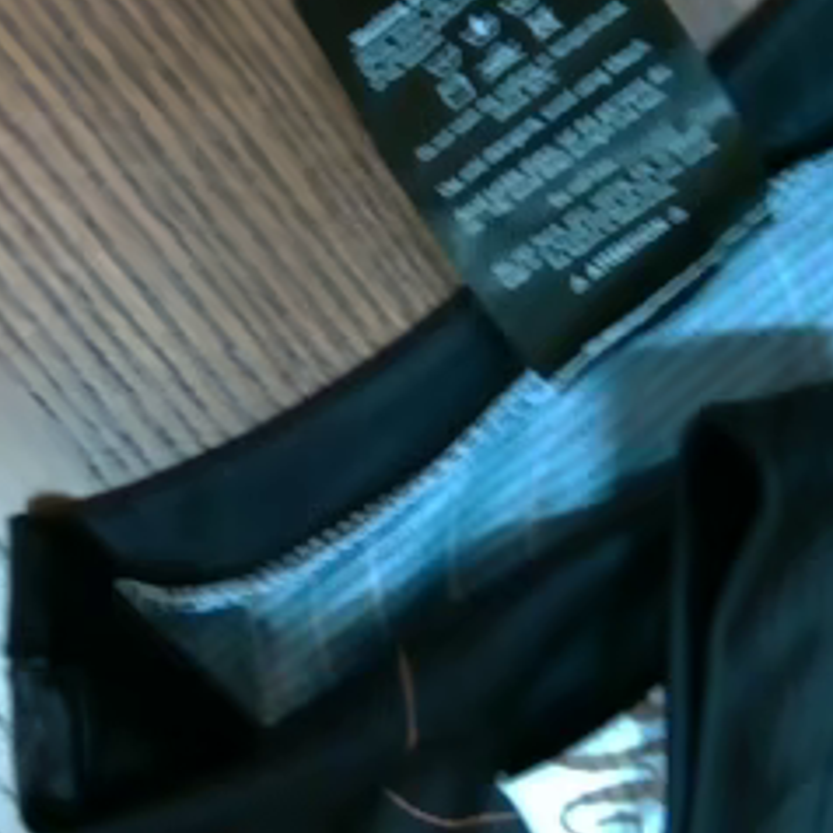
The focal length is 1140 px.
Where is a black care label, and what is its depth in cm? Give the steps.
Pixel: (523, 68)
Edges: (408, 189), (670, 14)
Span in the image = sqrt((670 - 408)^2 + (189 - 14)^2) = 315 px
True span: about 3.0 cm
Depth = focal length * true span / span in the image = 1140 * 3.0 / 315 = 10.9 cm
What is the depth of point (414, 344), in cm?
13.2
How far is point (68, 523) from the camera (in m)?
0.142
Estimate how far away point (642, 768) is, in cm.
13.8
